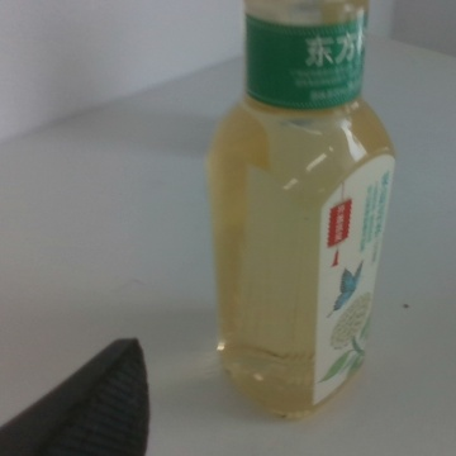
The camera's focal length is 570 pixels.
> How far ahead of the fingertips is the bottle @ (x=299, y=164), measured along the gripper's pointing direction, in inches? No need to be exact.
3 in.
